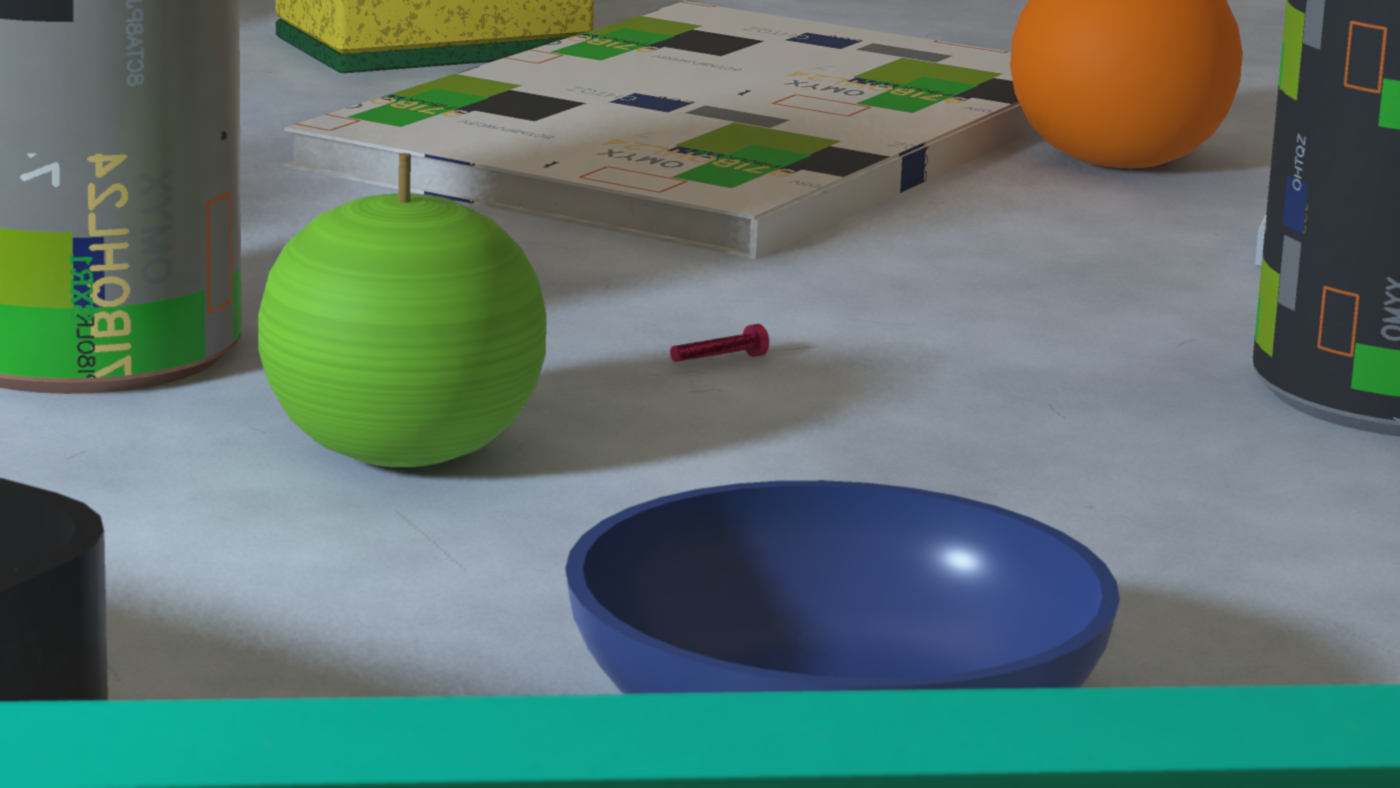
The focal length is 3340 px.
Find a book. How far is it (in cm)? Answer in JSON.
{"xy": [685, 126], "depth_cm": 95.3}
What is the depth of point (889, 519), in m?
0.622
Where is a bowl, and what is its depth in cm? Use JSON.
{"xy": [836, 593], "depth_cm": 62.0}
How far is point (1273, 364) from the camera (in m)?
0.766
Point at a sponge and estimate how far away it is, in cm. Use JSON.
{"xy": [425, 30], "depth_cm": 105.7}
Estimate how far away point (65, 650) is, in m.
0.510
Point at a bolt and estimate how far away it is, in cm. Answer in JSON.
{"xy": [724, 345], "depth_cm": 78.2}
